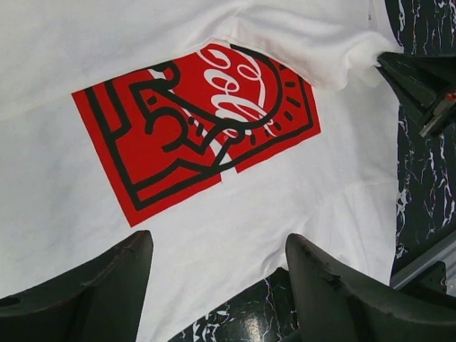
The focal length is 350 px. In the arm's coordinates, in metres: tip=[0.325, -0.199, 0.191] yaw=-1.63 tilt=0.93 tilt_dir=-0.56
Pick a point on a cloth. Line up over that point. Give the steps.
Cloth: pixel (57, 162)
Where the gripper would land: (107, 201)
Error right in the image ≈ -0.039 m
Error up in the image ≈ 0.033 m
Image right, in the arm's axes = (cos(yaw), sin(yaw)) = (cos(-1.63), sin(-1.63)) = (-0.059, -0.998)
Image up, in the arm's axes = (-sin(yaw), cos(yaw)) = (0.998, -0.059)
Move = error right × image right + error up × image up = -0.039 × (-0.059, -0.998) + 0.033 × (0.998, -0.059) = (0.035, 0.037) m
New position = tip + move = (0.325, -0.199) + (0.035, 0.037) = (0.360, -0.162) m
Distance to move = √(0.035² + 0.037²) = 0.051 m
Lined up before moving (within 0.02 m)? 0.051 ≥ 0.02, so no
